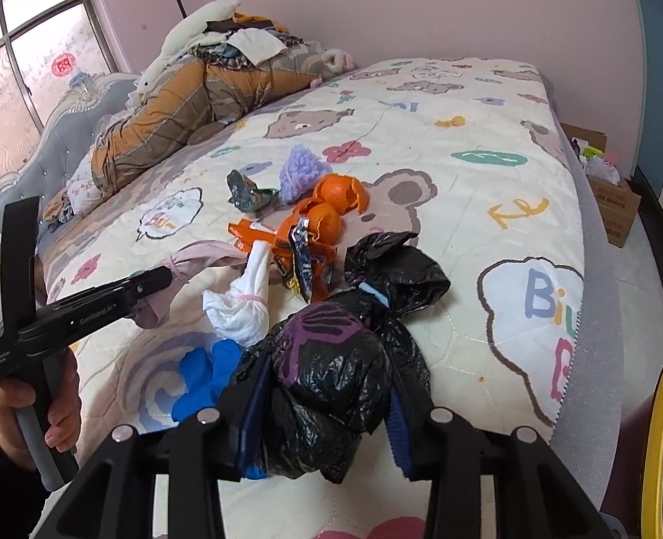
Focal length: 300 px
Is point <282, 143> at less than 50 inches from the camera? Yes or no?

Yes

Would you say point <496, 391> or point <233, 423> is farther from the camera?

Point <496, 391>

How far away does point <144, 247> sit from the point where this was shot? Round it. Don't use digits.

Sixteen inches

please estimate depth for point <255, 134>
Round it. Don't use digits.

Twenty-eight inches

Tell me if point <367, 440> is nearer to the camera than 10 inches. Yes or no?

Yes

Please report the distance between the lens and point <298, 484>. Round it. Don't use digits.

Five inches

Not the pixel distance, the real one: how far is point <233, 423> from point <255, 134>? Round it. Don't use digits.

Thirty-one inches

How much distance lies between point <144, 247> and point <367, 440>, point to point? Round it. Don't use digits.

Seventeen inches

